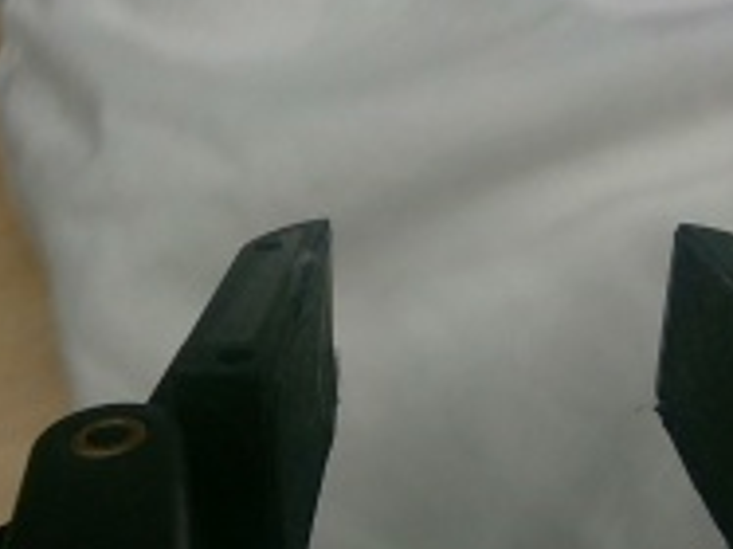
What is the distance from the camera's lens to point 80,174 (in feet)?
0.73

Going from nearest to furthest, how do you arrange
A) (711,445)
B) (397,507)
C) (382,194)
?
(711,445), (397,507), (382,194)

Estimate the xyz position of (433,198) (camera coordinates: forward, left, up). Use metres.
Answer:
(0.206, -0.016, 0.019)

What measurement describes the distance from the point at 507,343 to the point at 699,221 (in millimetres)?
56

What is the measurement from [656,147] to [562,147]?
2.3 centimetres

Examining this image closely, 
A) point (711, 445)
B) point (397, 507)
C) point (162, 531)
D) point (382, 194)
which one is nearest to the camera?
point (162, 531)

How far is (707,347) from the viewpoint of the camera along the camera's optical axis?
0.301 feet

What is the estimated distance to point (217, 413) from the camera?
0.08 m

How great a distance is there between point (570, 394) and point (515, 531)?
3.1 centimetres

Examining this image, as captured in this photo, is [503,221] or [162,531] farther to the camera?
[503,221]

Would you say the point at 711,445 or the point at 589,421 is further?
the point at 589,421

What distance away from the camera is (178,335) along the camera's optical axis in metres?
0.19

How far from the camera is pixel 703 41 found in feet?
0.73

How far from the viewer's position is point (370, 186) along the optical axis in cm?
21.0

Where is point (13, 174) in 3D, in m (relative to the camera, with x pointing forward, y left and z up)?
(0.224, 0.090, 0.026)

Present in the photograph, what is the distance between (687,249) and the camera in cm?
9.8

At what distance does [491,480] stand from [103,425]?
0.358ft

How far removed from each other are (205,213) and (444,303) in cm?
6.4

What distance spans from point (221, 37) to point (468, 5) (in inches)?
2.76

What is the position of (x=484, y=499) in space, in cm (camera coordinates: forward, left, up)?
(16.6, -2.3, -4.4)

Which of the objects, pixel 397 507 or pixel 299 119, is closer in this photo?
pixel 397 507

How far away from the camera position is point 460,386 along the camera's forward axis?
180 millimetres

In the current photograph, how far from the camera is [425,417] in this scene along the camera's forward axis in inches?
6.97
